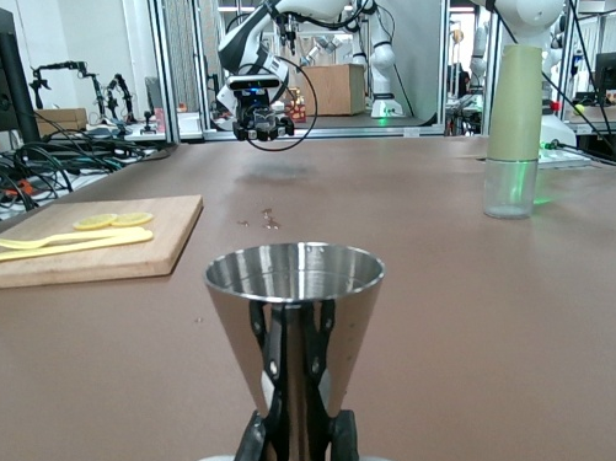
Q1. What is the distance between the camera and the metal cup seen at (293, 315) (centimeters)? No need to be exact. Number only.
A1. 11

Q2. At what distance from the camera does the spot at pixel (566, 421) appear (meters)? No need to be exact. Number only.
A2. 0.26

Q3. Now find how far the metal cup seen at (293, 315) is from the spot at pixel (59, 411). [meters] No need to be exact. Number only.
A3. 0.25

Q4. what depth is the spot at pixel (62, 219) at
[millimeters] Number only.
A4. 694

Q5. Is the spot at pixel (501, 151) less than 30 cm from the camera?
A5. No

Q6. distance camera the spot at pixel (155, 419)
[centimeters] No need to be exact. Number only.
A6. 28

